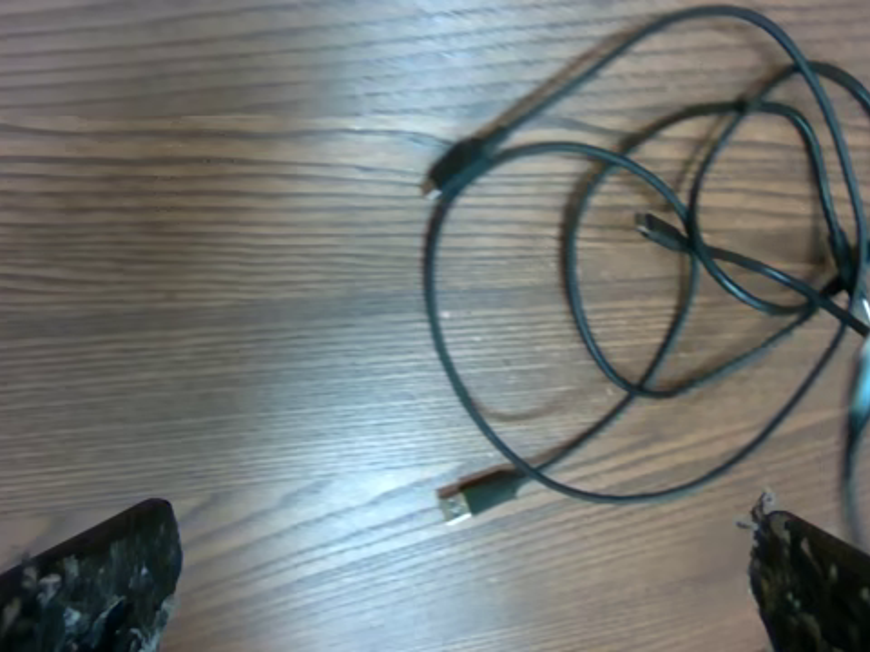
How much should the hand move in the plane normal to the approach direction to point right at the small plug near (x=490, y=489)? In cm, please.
0.9 right, 13.4 down
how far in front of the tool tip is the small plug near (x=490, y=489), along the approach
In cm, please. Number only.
16.2
